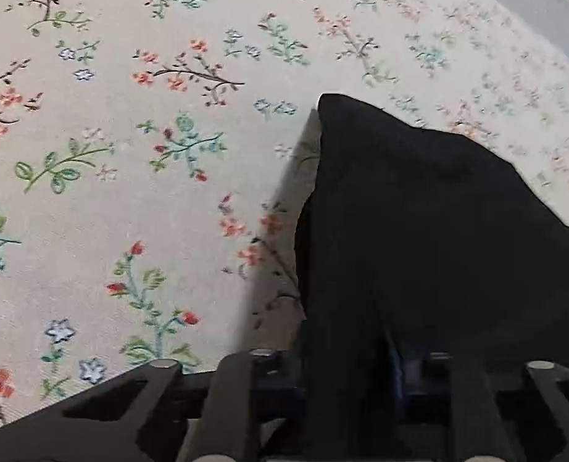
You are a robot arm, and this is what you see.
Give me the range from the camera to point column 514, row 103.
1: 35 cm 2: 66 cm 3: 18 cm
1
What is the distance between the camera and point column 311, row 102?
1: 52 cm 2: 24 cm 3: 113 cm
2
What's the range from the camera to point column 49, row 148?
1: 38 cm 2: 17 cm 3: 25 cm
2
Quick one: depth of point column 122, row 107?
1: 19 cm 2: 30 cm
1
